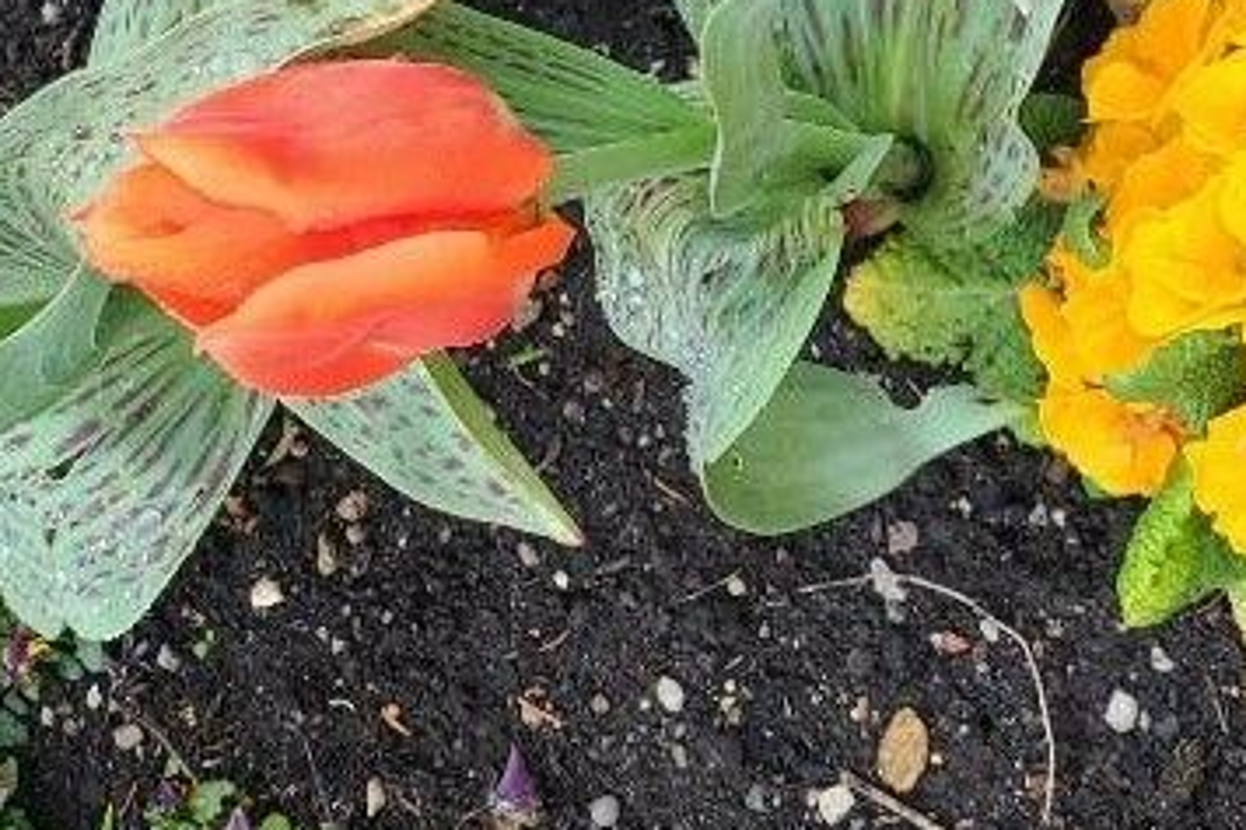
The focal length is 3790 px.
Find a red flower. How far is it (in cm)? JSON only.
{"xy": [334, 222], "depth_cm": 46.5}
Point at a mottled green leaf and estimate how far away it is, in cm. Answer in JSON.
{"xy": [838, 450], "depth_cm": 64.6}
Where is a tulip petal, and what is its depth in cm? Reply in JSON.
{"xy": [355, 145], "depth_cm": 47.0}
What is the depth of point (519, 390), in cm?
75.4
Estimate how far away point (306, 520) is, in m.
0.788
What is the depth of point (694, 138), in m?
0.565
